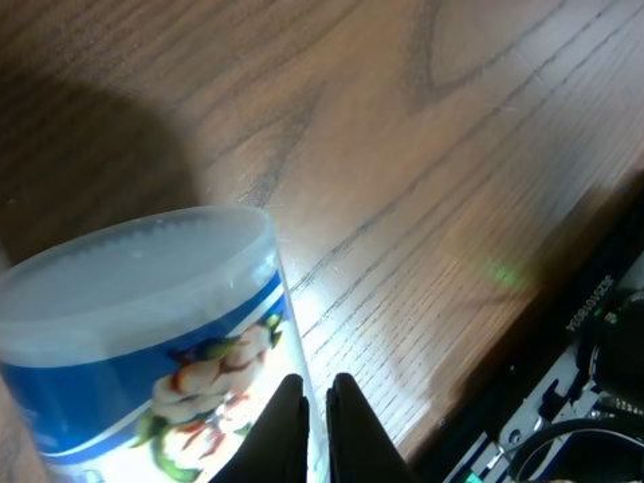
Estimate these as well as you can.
| camera-nearest of the tub at pixel <138, 350> and the spot at <404, 101> | The tub at pixel <138, 350>. |
| shallower of the spot at <393, 39> and the spot at <26, 260> | The spot at <26, 260>. |
| viewer distance to the spot at <430, 369> | 245 millimetres. |
| farther item, the spot at <607, 281> vs the spot at <455, 62> | The spot at <607, 281>. |
| distance from the tub at pixel <138, 350> to the spot at <430, 369> | 181 millimetres. |
| sensor-to-spot at <616, 384> distance | 254 millimetres. |
| line length the spot at <26, 260> to the spot at <393, 39> | 160 millimetres. |
| straight-line distance the spot at <455, 62> to the spot at <404, 101> | 33 millimetres. |
